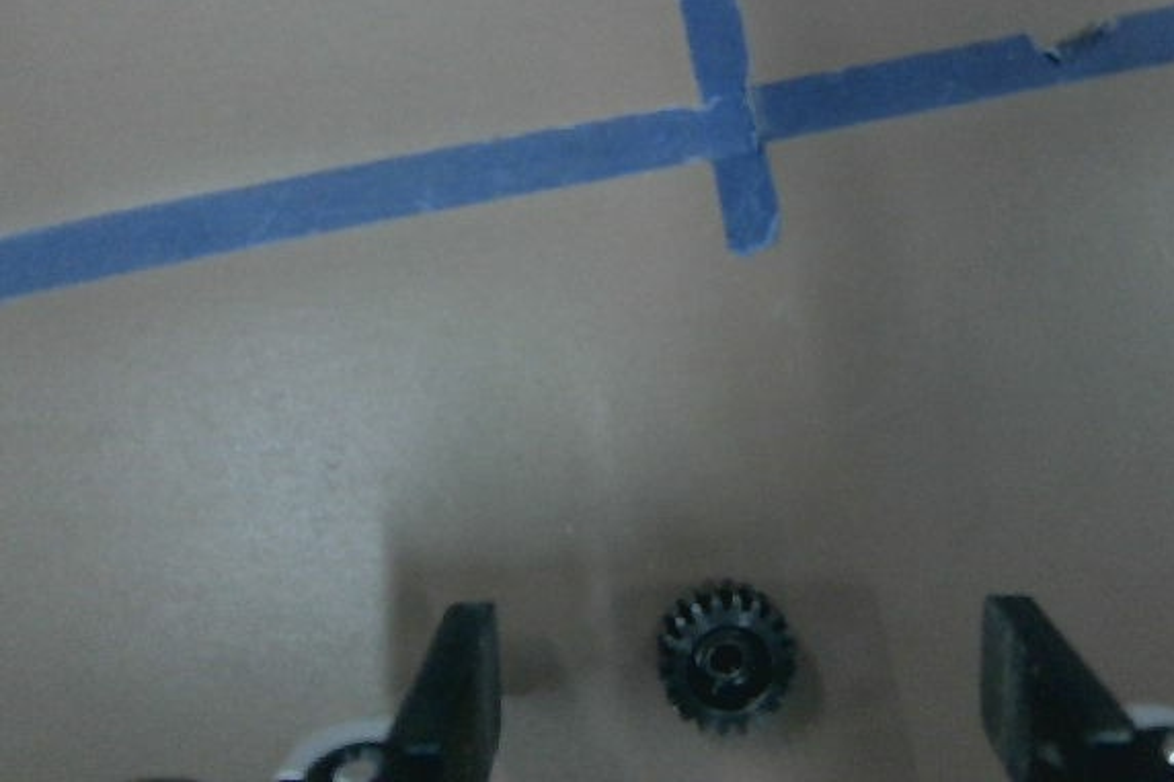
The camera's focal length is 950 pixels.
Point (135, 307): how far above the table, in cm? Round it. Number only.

0

